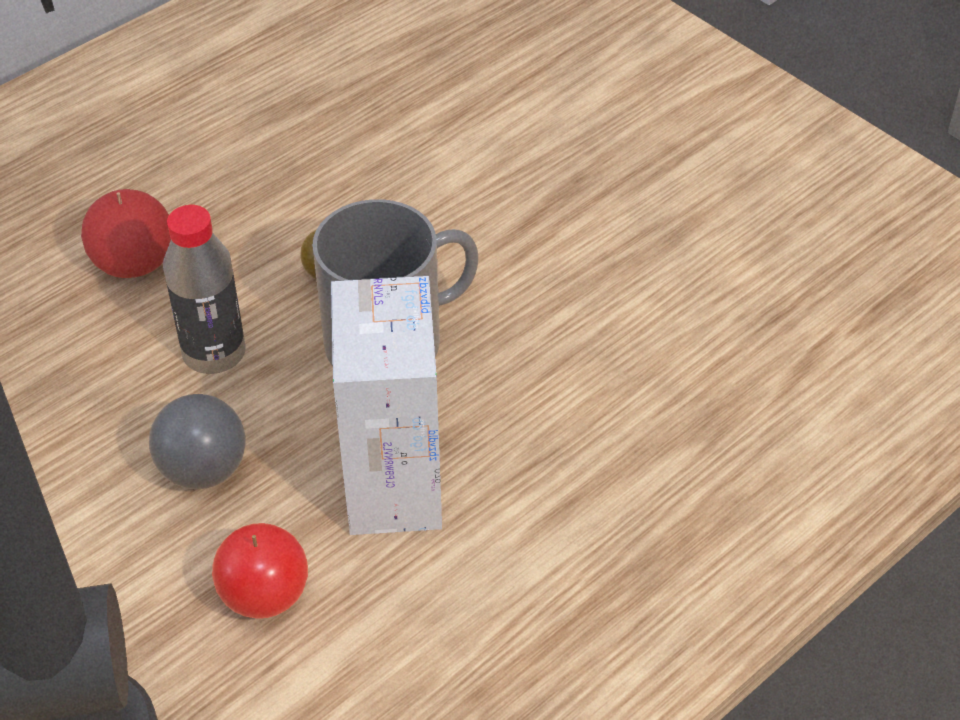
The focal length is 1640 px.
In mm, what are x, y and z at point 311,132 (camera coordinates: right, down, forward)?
(-145, -196, 1410)

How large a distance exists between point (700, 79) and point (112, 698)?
2.641ft

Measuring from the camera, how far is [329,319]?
119.2 cm

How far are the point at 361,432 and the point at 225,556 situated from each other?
0.395 ft

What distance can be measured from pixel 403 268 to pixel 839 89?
69.00 inches

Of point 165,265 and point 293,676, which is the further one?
point 165,265

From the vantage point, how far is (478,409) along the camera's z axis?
3.957 ft

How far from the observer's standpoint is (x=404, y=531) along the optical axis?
44.61 inches

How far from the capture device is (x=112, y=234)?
124.9 cm

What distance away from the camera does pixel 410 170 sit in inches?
54.24

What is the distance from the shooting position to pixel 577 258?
130.8 cm

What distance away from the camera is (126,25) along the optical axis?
59.43 inches

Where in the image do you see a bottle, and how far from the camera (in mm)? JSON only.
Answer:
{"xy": [202, 293], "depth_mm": 1165}

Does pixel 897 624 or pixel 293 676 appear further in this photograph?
pixel 897 624

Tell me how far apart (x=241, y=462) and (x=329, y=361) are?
4.38 inches

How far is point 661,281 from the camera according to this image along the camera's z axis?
4.237 feet

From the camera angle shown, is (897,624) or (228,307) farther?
(897,624)

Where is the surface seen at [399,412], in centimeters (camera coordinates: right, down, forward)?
(-5.1, 3.3, 103.6)
